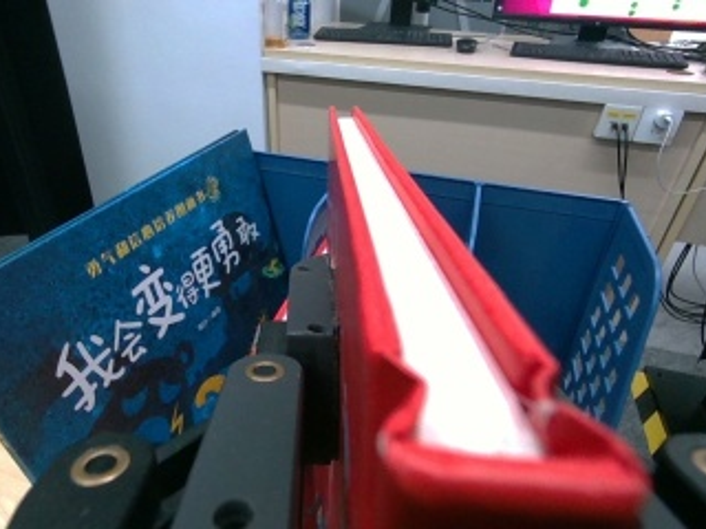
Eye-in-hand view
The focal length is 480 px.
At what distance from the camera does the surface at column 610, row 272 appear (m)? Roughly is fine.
0.29 meters.
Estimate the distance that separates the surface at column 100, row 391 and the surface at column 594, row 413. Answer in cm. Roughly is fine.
25 centimeters.
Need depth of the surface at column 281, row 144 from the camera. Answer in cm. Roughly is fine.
154 centimeters.
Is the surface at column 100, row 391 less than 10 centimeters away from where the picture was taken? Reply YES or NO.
NO.
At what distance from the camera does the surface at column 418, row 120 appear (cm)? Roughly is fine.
139 centimeters.
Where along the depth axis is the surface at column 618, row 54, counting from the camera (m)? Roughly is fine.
1.38 meters.
